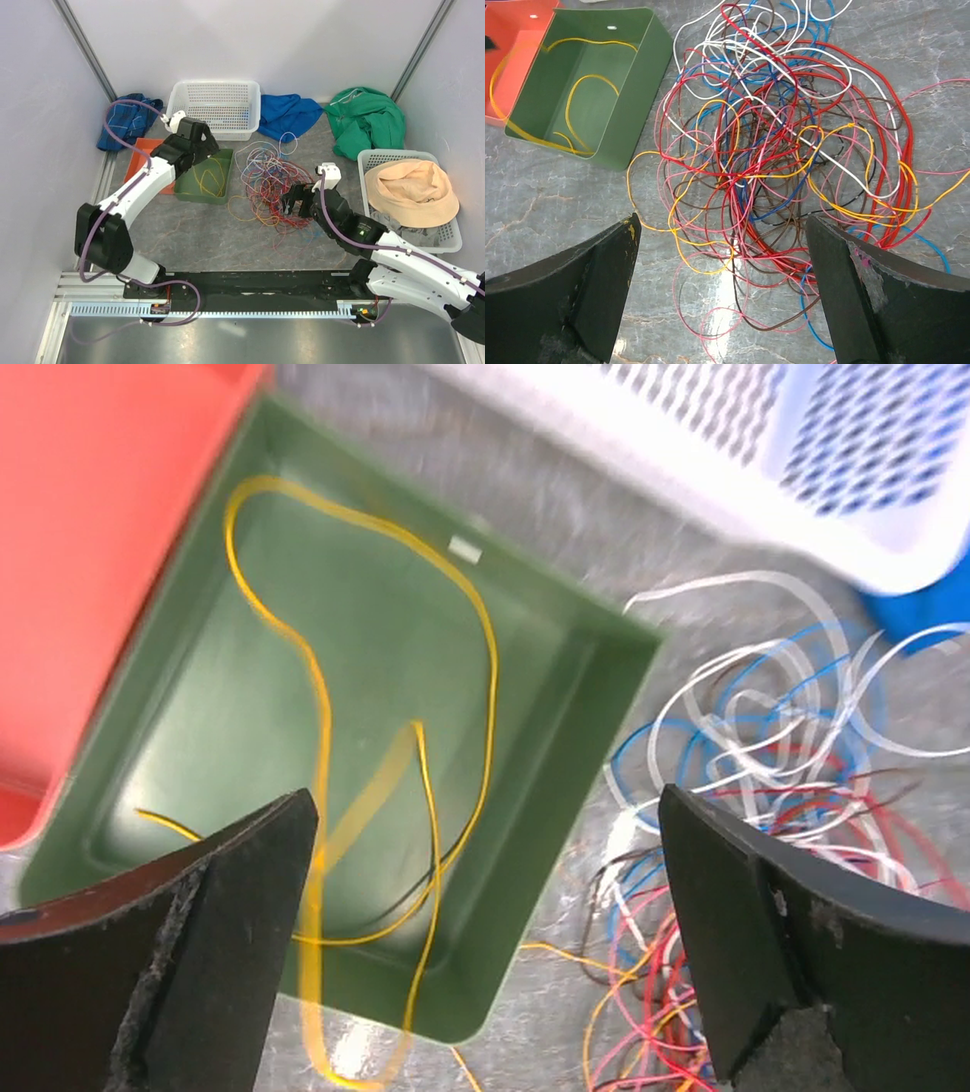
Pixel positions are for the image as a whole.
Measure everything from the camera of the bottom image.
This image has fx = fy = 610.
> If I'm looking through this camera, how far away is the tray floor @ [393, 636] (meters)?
0.286 metres
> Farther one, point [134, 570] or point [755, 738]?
point [755, 738]
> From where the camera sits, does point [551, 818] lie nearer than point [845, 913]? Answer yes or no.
no
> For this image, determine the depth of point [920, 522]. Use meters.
0.254 metres
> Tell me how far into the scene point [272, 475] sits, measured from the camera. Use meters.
0.259 metres
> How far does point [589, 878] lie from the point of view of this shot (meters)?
0.332 metres
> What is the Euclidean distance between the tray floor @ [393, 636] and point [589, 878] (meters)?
0.168 metres
